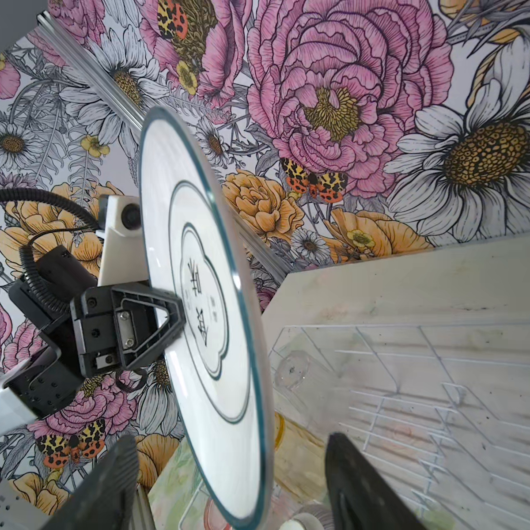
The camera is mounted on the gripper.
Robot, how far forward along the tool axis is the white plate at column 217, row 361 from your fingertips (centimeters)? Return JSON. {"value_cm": 6}
